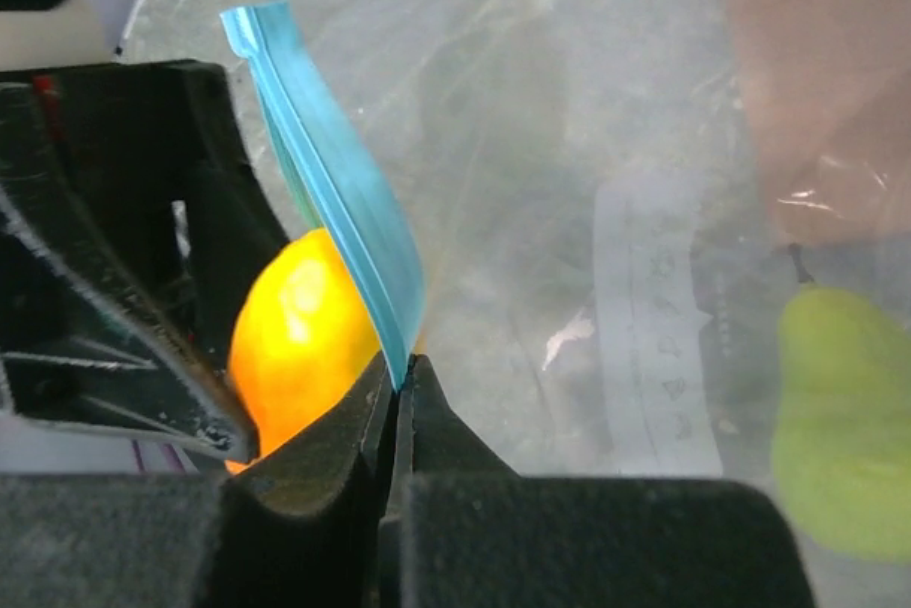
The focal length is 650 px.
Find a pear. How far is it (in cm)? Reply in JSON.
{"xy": [910, 472], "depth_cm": 24.3}
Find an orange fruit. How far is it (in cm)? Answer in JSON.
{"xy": [302, 342], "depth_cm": 16.7}
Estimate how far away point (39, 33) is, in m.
0.20
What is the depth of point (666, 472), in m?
0.29
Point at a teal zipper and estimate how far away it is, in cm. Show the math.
Pixel: (342, 193)
Opposite edges: (243, 7), (417, 334)
Size in pixels = √((417 − 243)² + (334 − 7)²) = 370 px
True size ≈ 7.4 cm
Depth = focal length × true size / size in pixels = 650 × 7.4 / 370 = 13.0 cm
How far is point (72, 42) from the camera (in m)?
0.21
